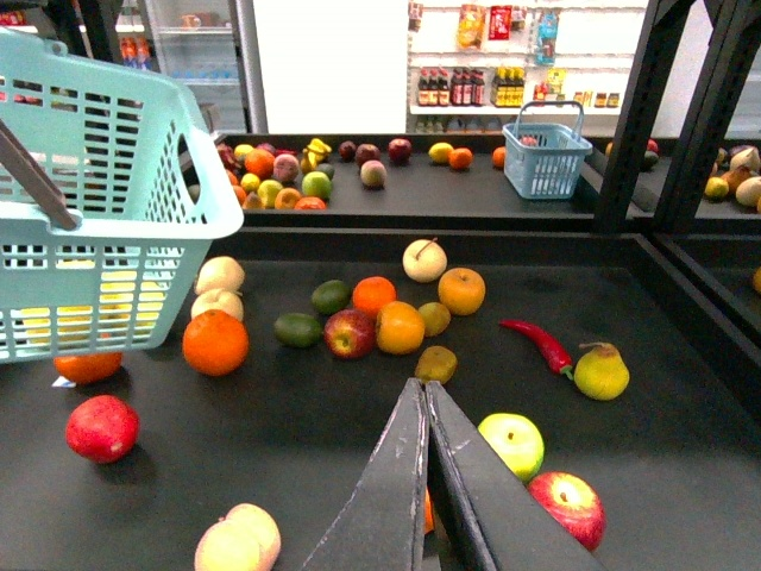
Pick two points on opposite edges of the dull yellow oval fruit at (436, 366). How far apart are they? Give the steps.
Physical size ≈ 5.5 cm
Edges: (420, 358), (453, 374)
Apparent size = √((453 − 420)² + (374 − 358)²) = 37 px
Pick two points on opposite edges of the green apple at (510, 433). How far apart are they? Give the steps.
Physical size ≈ 8.1 cm
Edges: (494, 414), (540, 468)
Apparent size = √((540 − 494)² + (468 − 414)²) = 71 px
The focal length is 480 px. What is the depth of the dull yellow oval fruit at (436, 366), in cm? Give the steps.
Distance from the camera = focal length × physical size ÷ apparent size = 480 × 5.5 ÷ 37 = 71.4 cm
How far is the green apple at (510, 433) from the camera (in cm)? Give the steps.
Distance from the camera = focal length × physical size ÷ apparent size = 480 × 8.1 ÷ 71 = 54.8 cm
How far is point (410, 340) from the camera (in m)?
0.770
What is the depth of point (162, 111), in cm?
53.5
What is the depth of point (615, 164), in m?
1.006
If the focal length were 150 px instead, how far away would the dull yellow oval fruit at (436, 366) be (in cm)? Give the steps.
Distance from the camera = focal length × physical size ÷ apparent size = 150 × 5.5 ÷ 37 = 22.3 cm
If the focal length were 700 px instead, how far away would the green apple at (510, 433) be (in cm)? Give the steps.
Distance from the camera = focal length × physical size ÷ apparent size = 700 × 8.1 ÷ 71 = 79.9 cm
